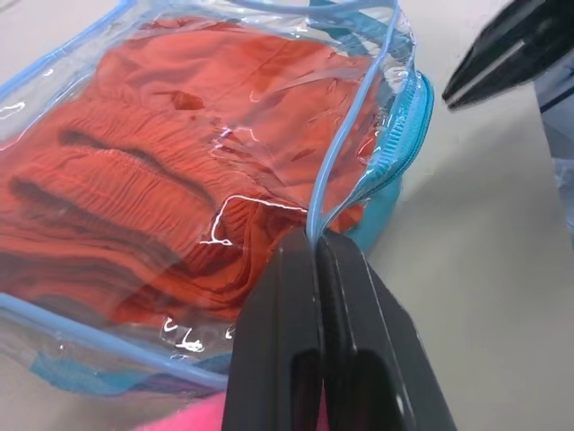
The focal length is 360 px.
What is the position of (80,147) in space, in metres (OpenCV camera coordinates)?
(-0.083, -0.028, 0.140)

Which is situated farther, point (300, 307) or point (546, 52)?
point (546, 52)

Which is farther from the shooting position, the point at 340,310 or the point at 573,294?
the point at 573,294

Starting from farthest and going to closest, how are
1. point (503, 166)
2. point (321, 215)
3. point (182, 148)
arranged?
point (503, 166) → point (182, 148) → point (321, 215)

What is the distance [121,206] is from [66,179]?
26mm

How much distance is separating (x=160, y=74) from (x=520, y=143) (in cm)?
21.4

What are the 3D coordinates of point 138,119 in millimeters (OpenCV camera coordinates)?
(-63, -42, 150)

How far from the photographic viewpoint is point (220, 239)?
114 millimetres

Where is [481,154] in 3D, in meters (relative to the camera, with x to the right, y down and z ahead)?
(0.115, -0.037, 0.208)

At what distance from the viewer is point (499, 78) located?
0.15m

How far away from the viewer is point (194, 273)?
11.3cm

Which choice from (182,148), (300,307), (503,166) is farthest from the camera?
(503,166)

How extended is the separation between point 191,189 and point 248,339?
7.7 centimetres

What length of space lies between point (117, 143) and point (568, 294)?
8.26 inches

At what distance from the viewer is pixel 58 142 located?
144 millimetres

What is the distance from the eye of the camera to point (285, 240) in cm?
7.9

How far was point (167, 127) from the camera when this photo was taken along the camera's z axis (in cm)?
14.8

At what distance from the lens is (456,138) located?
8.38 inches

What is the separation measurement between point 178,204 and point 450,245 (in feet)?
0.42

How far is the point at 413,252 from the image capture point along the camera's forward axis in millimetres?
167

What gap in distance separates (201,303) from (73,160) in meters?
0.08

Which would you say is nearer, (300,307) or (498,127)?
(300,307)

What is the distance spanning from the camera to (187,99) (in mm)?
164
